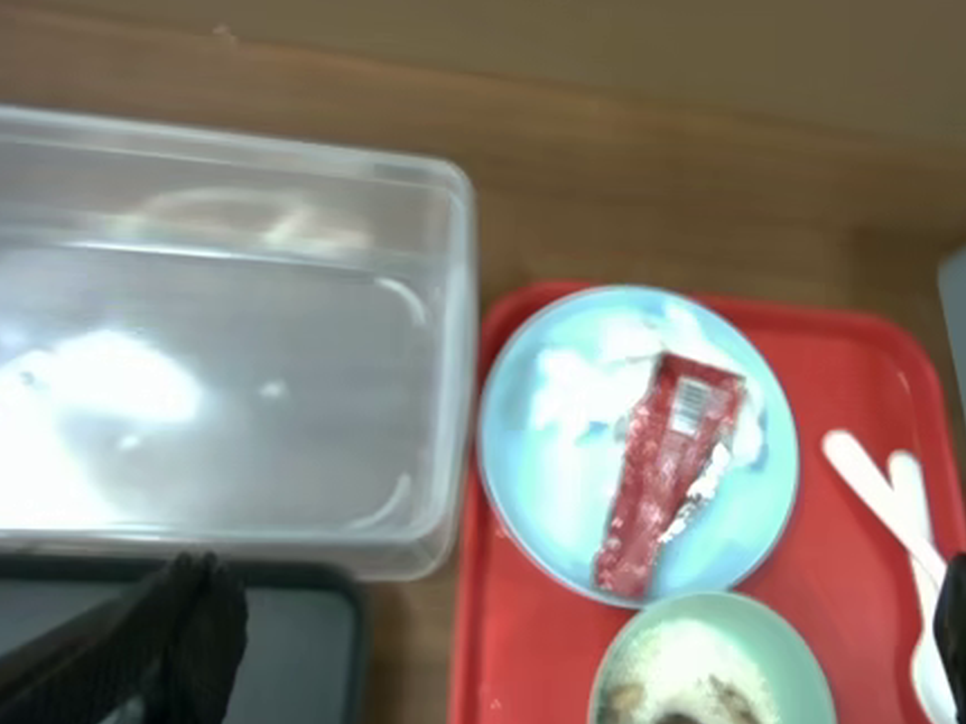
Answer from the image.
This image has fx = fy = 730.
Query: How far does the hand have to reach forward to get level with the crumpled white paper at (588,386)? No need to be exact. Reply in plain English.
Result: The remaining forward travel before the fingers are even with the crumpled white paper at (588,386) is 30 centimetres.
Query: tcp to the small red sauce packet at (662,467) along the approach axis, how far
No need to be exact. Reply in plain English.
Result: Projected onto the approach axis, the distance from the fingertips to the small red sauce packet at (662,467) comes to 25 centimetres.
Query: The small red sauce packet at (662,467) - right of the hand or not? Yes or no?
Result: Yes.
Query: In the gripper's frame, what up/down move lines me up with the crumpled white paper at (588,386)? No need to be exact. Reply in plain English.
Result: For the arm to point straight at the crumpled white paper at (588,386), its up/down shift in the gripper frame is 15 centimetres down.
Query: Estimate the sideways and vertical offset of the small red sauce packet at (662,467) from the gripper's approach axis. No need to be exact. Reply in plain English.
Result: The sideways and vertical offset from the gripper's axis to the small red sauce packet at (662,467) is 4 centimetres to the right and 16 centimetres down.
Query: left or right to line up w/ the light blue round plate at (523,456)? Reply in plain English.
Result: To bring the tool in line with the light blue round plate at (523,456), nudge it left.
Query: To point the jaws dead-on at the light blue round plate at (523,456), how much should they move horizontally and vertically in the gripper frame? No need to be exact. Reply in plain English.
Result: Aligning the claw with the light blue round plate at (523,456) in the gripper's own frame takes 4 centimetres to the left and 17 centimetres down.
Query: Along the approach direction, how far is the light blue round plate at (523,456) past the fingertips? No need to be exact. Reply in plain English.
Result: The forward distance from the fingertips along the tool axis to the light blue round plate at (523,456) is 27 centimetres.
